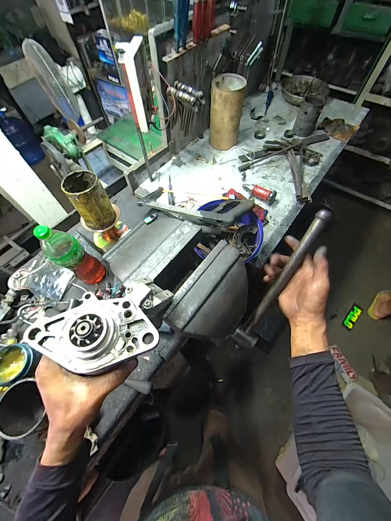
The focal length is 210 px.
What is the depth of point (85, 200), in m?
0.45
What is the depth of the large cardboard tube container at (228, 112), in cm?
89.7
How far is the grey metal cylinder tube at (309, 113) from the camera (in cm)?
96.4
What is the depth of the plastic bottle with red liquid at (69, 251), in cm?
58.9
